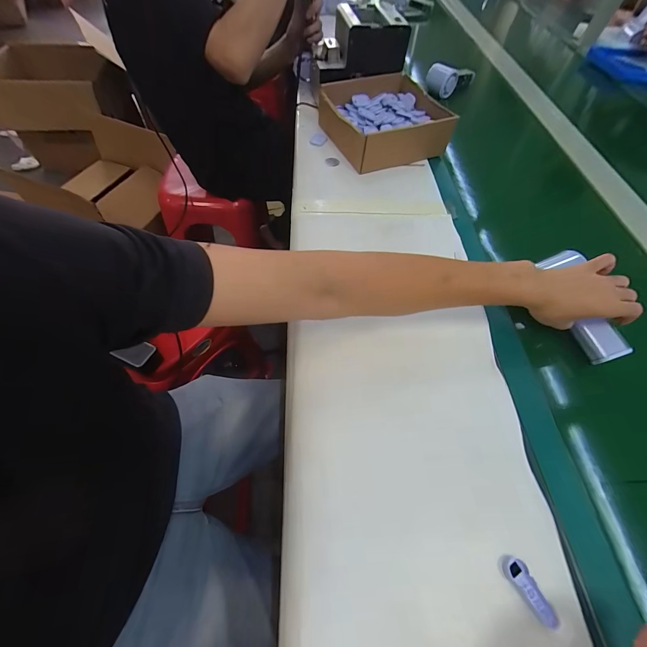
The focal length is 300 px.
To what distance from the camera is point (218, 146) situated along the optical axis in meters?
1.00

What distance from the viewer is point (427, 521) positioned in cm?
29.7

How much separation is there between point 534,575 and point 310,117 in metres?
0.82

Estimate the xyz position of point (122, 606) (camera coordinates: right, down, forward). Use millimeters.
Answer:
(-253, 357, 375)

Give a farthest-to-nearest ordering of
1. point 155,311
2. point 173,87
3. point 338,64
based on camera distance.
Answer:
1. point 173,87
2. point 338,64
3. point 155,311

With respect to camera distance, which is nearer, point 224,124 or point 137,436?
point 137,436

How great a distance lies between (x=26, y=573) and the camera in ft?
1.17

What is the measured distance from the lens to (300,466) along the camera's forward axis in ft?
1.12

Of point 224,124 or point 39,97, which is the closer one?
point 224,124

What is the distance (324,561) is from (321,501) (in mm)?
51

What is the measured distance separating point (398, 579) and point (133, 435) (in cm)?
41.8

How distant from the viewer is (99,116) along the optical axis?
1.14m

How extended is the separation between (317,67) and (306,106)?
72mm

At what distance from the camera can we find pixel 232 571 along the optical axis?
42.1cm

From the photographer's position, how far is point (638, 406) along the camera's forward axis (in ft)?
1.42

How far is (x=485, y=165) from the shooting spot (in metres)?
1.54

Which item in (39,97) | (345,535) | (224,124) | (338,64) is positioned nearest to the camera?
(345,535)

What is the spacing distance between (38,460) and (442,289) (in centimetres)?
56.0

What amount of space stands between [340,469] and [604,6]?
5.198 ft

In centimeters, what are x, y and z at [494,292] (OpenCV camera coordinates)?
(17.9, -3.2, 31.1)

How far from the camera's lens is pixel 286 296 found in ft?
0.86

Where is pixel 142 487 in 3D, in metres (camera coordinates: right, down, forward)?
(-0.274, 0.249, 0.450)
